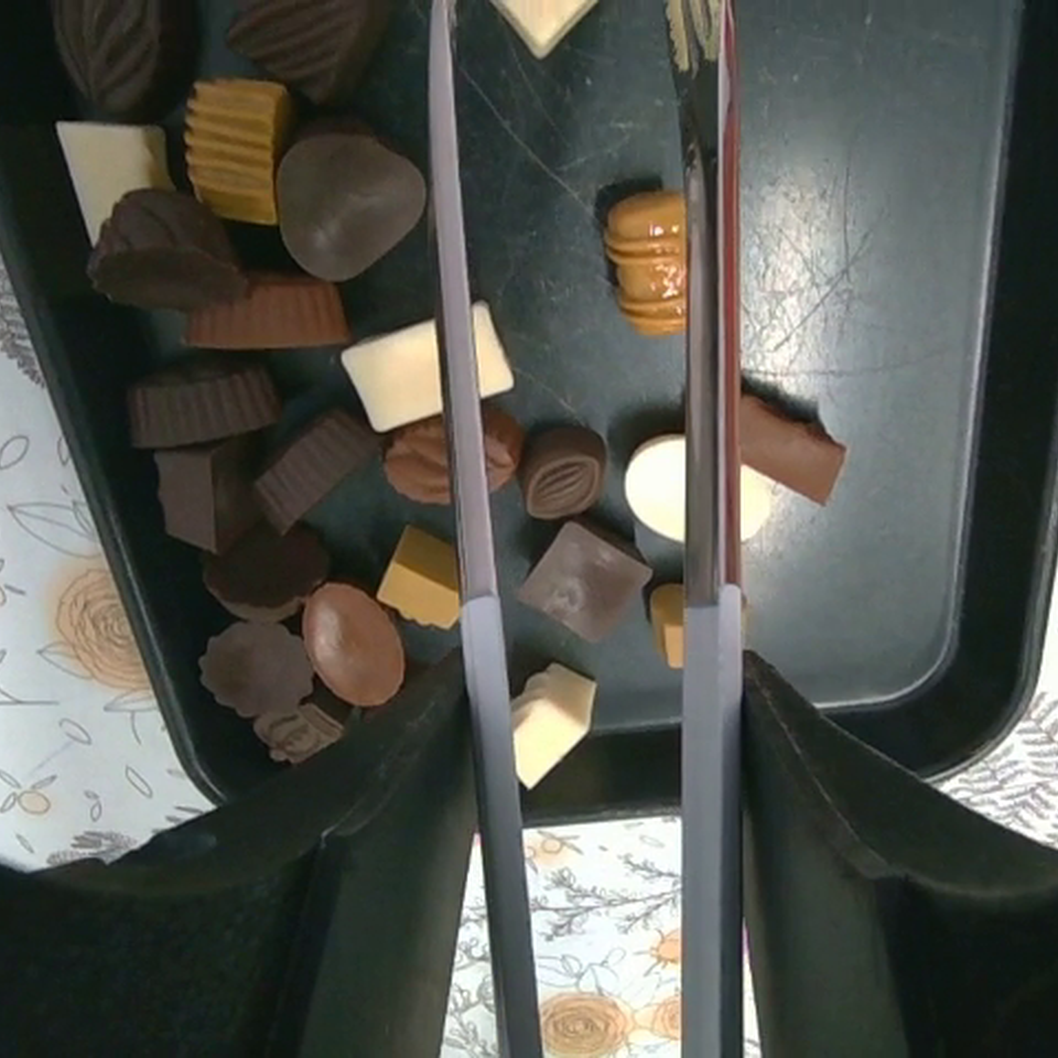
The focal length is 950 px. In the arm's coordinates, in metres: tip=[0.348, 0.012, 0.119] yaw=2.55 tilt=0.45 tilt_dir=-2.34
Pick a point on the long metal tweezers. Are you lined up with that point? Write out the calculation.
Long metal tweezers: pixel (483, 633)
Where the gripper would land: (581, 451)
Error right in the picture ≈ -0.018 m
Error up in the picture ≈ 0.013 m (measured in the arm's xy plane; from this camera angle, the point appears below the landing spot)
Picture right, in the arm's axes = (cos(yaw), sin(yaw)) = (cos(2.55), sin(2.55)) = (-0.830, 0.558)
Picture up, in the arm's axes = (-sin(yaw), cos(yaw)) = (-0.558, -0.830)
Move = error right × picture right + error up × picture up = -0.018 × (-0.830, 0.558) + 0.013 × (-0.558, -0.830) = (0.008, -0.021) m
New position = tip + move = (0.348, 0.012) + (0.008, -0.021) = (0.356, -0.009) m
Length of the move = √(0.008² + (-0.021)²) = 0.022 m
Lined up (within 0.02 m)? 0.022 ≥ 0.02, so no
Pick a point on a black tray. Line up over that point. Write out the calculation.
Black tray: pixel (918, 199)
Where the gripper would land: (581, 451)
Error right in the picture ≈ 0.082 m
Error up in the picture ≈ 0.059 m
Picture right, in the arm's axes = (cos(yaw), sin(yaw)) = (cos(2.55), sin(2.55)) = (-0.830, 0.558)
Picture up, in the arm's axes = (-sin(yaw), cos(yaw)) = (-0.558, -0.830)
Move = error right × picture right + error up × picture up = 0.082 × (-0.830, 0.558) + 0.059 × (-0.558, -0.830) = (-0.101, -0.003) m
New position = tip + move = (0.348, 0.012) + (-0.101, -0.003) = (0.247, 0.009) m
Length of the move = √((-0.101)² + (-0.003)²) = 0.101 m
Lined up already (within 0.02 m)? 0.101 ≥ 0.02, so no
